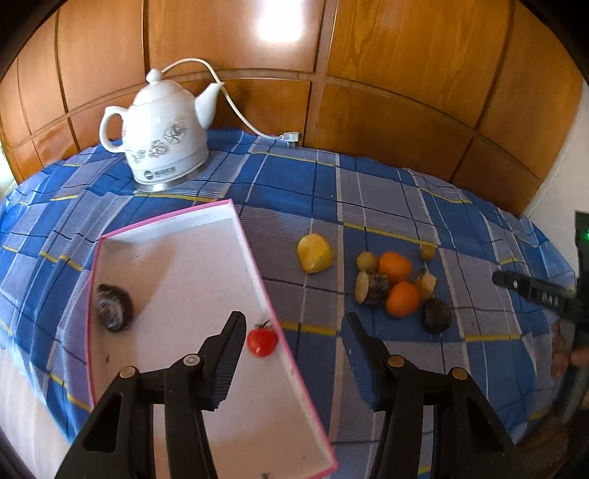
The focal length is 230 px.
- To move the kettle onto the spot of the yellow fruit at (315, 254) by the shortest path, which way does it go in the image, left or right?
- Right.
- With only the camera's flash lighting them and equally reflective surfaces, which should I tell someone will look brighter, the tomato at (262, 341) or the kettle?
- The tomato.
- If the robot clears objects from right to left in the image, which does it pick first, the kettle or the yellow fruit at (315, 254)?
- The yellow fruit.
- Stretching a string straight from the camera to each, which of the tomato at (262, 341) or the kettle needs more string?
- The kettle.
